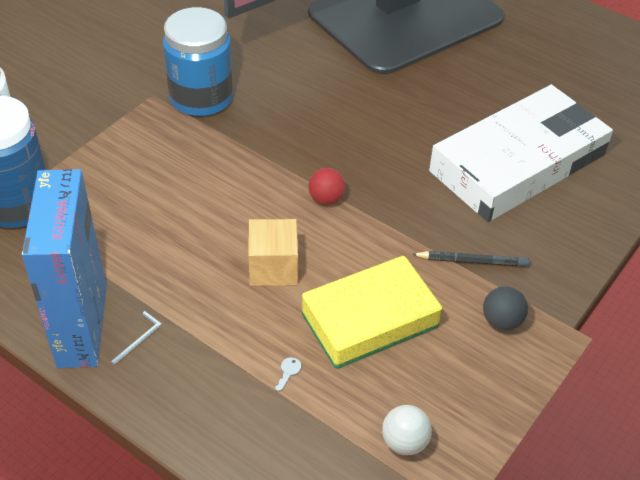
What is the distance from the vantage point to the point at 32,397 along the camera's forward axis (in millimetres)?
1793

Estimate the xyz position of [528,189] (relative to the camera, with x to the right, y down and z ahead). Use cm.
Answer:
(22.5, -5.4, 105.5)

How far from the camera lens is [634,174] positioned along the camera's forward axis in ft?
3.62

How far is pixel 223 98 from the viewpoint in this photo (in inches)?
44.71

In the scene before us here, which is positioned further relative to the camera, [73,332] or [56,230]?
[73,332]

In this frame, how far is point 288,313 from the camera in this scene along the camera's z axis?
0.96m

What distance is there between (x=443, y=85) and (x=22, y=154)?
1.688 feet

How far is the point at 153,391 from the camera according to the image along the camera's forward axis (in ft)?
2.94

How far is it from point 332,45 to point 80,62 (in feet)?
1.03

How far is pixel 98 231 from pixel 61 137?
0.516 ft

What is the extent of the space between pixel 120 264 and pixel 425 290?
12.18 inches

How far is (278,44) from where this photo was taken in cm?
124.2

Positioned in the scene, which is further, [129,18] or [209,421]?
[129,18]

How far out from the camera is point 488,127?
1088 millimetres

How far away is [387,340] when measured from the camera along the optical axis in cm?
92.1

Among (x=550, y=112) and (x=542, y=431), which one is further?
(x=542, y=431)

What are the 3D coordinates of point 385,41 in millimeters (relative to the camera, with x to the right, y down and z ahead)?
(83, -251, 1236)
